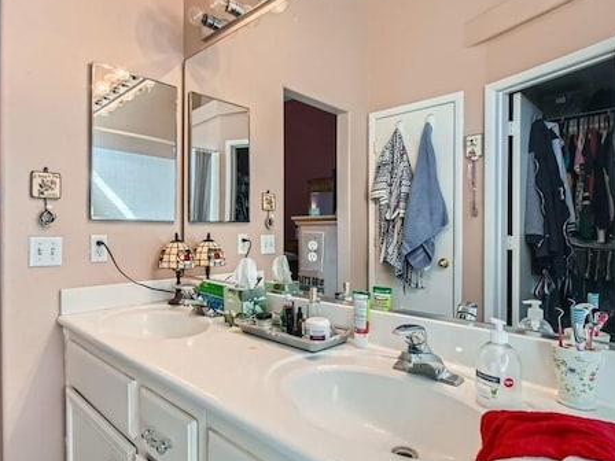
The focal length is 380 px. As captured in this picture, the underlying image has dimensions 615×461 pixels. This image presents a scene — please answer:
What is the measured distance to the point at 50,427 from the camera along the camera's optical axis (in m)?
1.34

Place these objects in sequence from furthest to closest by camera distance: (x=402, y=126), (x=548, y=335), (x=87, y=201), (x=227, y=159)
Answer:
(x=227, y=159)
(x=87, y=201)
(x=402, y=126)
(x=548, y=335)

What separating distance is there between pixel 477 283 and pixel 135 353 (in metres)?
0.90

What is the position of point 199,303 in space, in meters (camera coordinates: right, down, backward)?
(-0.44, 0.30, -1.49)

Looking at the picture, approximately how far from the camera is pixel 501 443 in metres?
0.63

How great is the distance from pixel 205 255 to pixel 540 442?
1372 millimetres

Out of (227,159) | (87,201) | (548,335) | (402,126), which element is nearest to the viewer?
(548,335)

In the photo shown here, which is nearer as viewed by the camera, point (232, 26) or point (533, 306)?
point (533, 306)

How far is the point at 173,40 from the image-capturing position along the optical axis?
1.70 m

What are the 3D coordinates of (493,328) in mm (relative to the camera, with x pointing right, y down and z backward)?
(415, 224, -934)

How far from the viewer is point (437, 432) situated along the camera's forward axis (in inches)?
32.5

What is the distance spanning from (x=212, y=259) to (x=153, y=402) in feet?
2.81

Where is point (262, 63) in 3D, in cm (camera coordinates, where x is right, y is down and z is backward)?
(-20, -71, -160)

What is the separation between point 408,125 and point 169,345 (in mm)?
921

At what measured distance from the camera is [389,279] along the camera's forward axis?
117 cm

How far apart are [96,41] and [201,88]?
469mm

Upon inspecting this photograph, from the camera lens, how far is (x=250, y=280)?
1.40 m

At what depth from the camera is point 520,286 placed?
37.9 inches

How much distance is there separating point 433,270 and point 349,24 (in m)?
0.84

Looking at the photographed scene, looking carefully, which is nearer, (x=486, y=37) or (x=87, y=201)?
(x=486, y=37)

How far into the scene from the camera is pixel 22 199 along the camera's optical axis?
124cm

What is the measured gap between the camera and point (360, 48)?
1.23 meters

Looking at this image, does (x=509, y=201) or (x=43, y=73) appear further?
(x=43, y=73)
